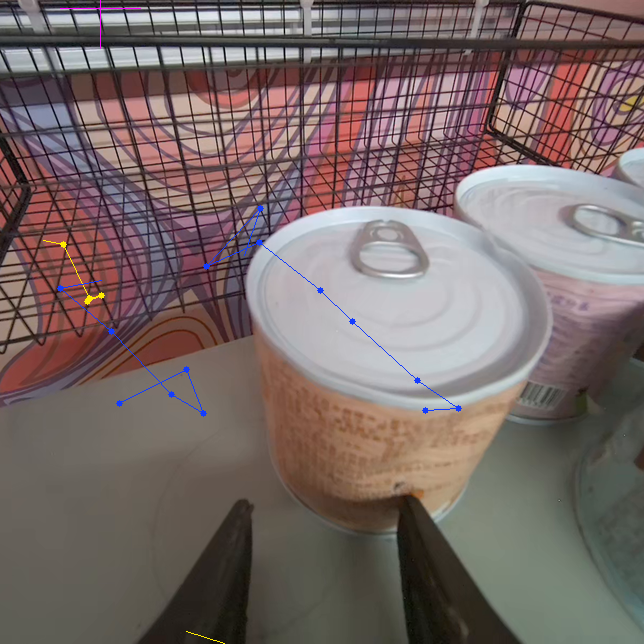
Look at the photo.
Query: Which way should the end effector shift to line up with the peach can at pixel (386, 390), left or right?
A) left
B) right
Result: B
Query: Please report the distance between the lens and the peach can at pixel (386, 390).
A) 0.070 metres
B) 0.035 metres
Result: A
